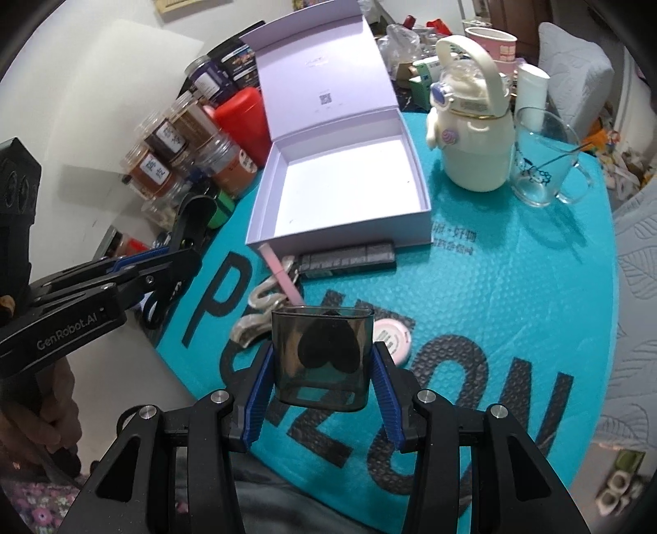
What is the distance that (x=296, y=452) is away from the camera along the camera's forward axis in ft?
0.747

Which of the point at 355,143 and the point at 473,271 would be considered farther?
the point at 355,143

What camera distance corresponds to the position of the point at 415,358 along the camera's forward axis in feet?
0.756

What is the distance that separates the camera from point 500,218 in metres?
0.248

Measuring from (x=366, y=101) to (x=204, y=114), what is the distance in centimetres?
26.9

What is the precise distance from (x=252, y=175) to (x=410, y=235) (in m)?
0.319

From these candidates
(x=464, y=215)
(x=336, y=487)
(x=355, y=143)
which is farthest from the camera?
(x=355, y=143)

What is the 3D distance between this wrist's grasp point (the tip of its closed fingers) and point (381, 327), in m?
0.121

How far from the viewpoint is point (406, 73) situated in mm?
384

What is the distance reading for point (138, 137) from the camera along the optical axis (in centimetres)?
30.6

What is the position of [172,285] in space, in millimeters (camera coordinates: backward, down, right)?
(-137, 3, -94)

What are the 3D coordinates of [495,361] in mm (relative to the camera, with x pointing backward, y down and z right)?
(-197, 79, 169)

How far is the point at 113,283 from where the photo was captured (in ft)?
0.275

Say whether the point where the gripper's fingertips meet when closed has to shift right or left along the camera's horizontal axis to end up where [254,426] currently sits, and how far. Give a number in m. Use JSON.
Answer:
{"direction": "left", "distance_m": 0.024}

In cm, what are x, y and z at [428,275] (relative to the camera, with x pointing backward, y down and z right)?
(-25.9, -0.5, 11.4)

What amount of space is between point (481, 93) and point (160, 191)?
1.660 feet

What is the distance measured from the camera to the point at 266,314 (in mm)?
277

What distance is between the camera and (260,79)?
1.152 ft

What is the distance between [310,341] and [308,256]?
208 millimetres

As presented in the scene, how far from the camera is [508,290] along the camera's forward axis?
21.7cm

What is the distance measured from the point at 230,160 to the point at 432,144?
1.070 ft

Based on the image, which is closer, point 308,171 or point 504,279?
point 504,279

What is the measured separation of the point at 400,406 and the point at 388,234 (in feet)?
0.723

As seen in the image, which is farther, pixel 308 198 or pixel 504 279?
pixel 308 198

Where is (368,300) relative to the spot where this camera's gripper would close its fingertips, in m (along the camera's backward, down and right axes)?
(-0.146, -0.015, 0.048)

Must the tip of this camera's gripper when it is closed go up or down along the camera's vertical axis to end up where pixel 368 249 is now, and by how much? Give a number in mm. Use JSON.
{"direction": "up", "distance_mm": 71}

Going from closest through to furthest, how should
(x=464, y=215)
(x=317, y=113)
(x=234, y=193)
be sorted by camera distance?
(x=464, y=215)
(x=317, y=113)
(x=234, y=193)
